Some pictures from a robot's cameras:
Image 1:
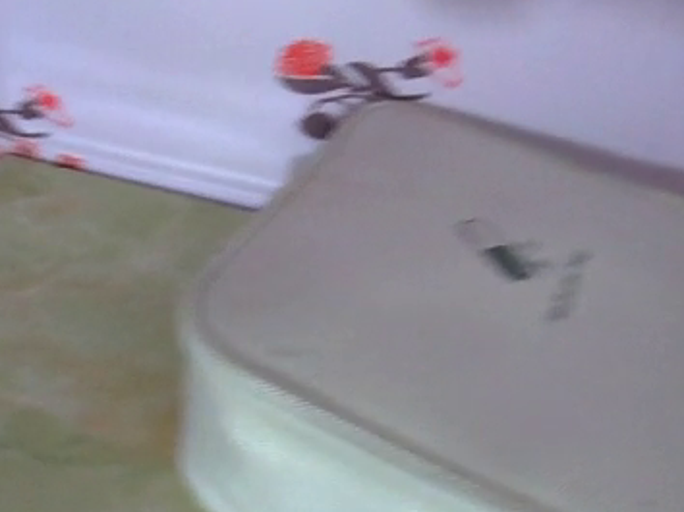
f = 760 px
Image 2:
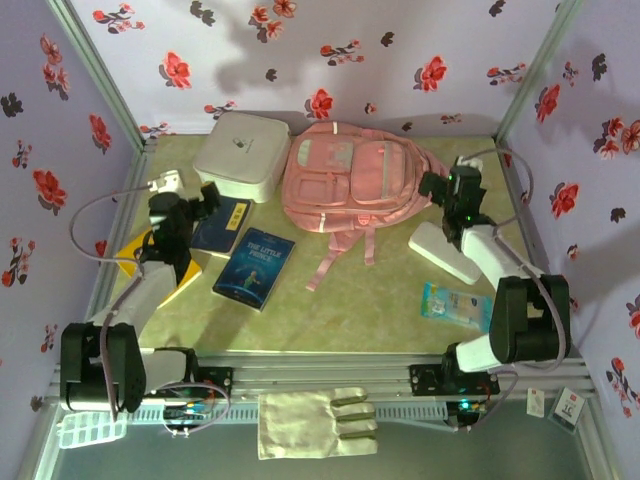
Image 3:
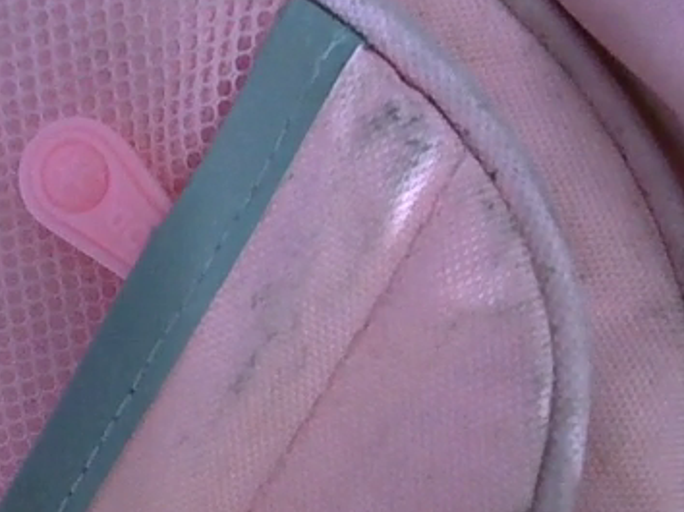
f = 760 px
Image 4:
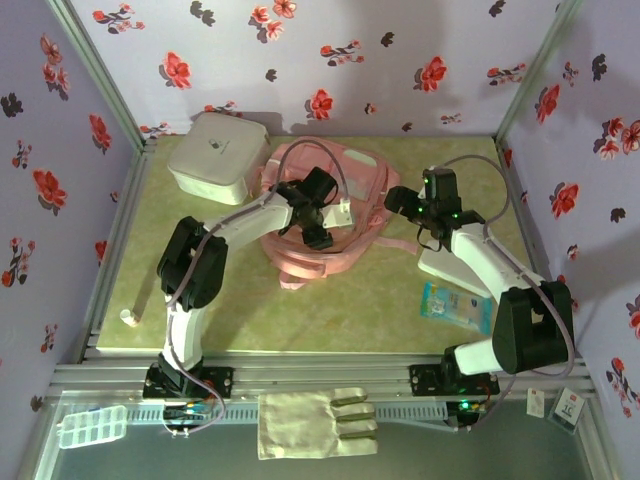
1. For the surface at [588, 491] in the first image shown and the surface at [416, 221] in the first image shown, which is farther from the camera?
The surface at [416, 221] in the first image shown, by depth.
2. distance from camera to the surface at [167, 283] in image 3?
Its depth is about 8.0 cm.
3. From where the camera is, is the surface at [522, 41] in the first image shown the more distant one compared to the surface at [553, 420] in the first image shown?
yes
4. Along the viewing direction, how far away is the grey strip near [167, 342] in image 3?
I'd say 8.0 cm.
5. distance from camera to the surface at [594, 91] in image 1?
45.2 cm or so.
